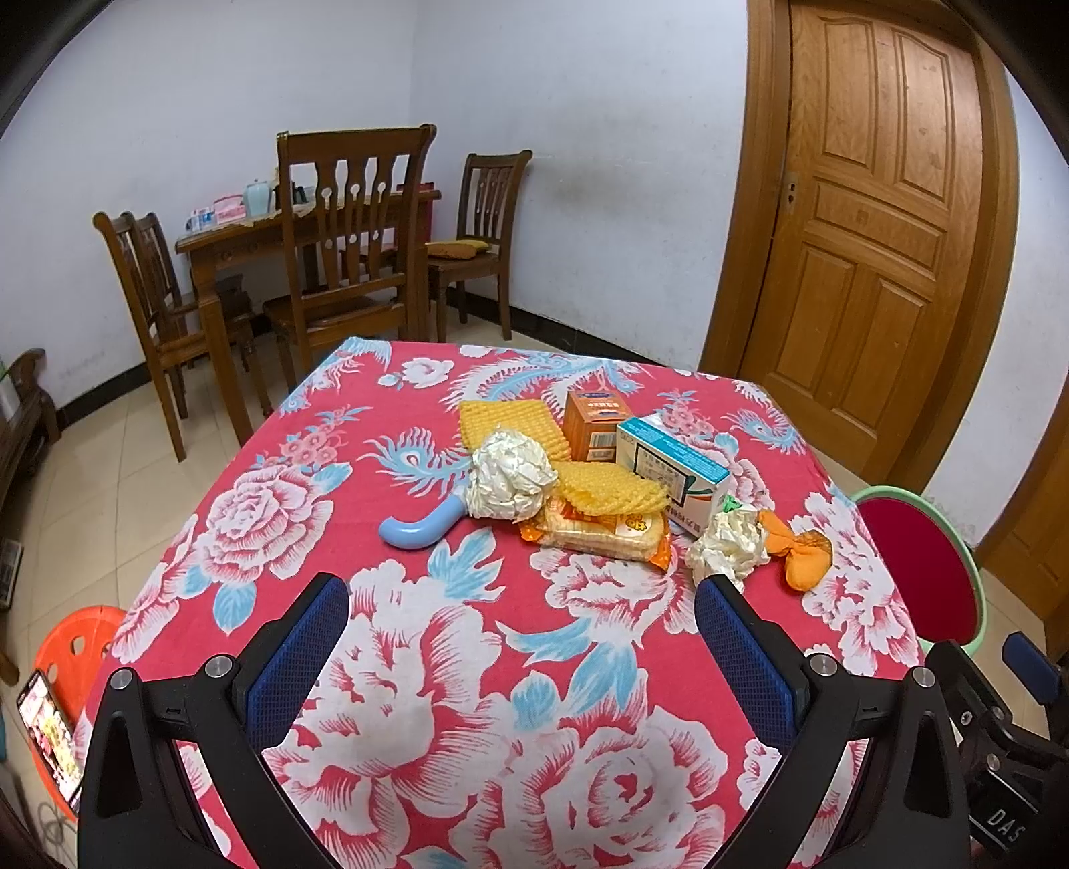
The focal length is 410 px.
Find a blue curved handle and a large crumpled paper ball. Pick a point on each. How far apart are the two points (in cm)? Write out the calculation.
Blue curved handle: at (421, 529), depth ≈ 24.4 cm
Large crumpled paper ball: at (512, 475), depth ≈ 23.3 cm
Difference in the image plane ≈ 6.5 cm
Depth difference = 24.4 − 23.3 = 1.1 cm
Distance = √(difference in the image plane² + depth difference²) = √(6.5² + 1.1²) = 6.6 cm
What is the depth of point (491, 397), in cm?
40.4
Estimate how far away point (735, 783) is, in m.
0.135
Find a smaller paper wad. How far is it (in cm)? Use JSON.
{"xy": [725, 545], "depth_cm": 20.8}
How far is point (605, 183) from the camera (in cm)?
134.4
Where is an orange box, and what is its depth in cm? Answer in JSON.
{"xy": [595, 418], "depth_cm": 30.1}
